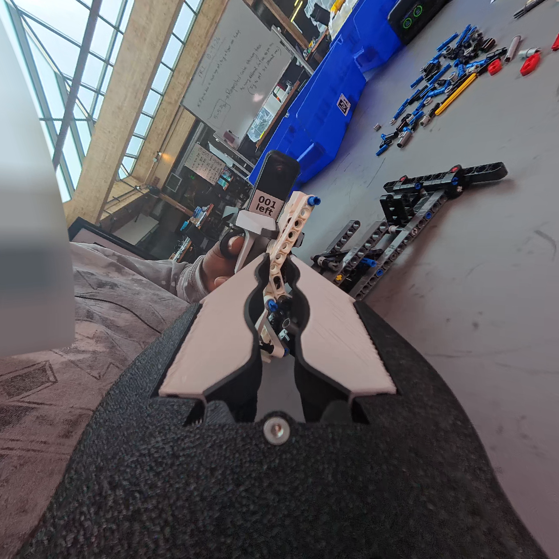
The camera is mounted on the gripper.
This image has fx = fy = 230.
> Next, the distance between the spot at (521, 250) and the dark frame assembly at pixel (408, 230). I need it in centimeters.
6.4
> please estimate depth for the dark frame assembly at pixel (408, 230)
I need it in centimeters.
17.6
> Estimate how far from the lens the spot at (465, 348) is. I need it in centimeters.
12.1
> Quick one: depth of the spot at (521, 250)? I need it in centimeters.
12.3
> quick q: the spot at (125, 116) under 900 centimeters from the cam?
yes
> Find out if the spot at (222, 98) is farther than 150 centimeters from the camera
yes
